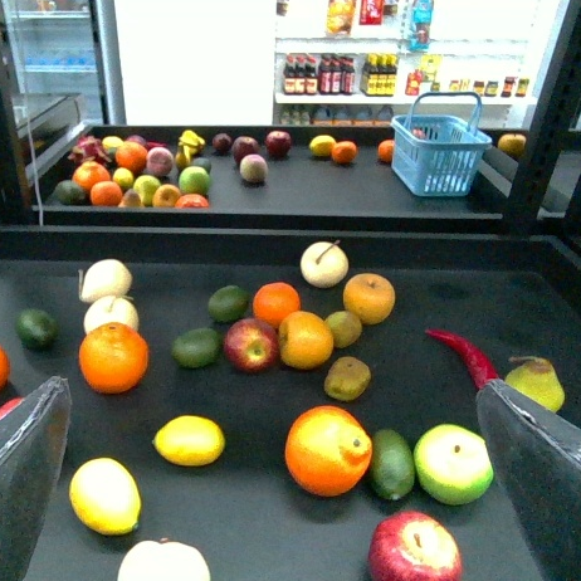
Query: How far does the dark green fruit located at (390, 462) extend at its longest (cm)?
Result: 7.7 cm
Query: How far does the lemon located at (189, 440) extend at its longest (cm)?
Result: 8.8 cm
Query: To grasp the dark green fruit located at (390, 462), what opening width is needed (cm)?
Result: 4.6 cm
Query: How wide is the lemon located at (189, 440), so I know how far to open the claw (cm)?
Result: 5.9 cm
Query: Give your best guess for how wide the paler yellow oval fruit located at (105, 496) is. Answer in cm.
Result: 7.4 cm
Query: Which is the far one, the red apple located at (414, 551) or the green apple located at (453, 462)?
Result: the green apple
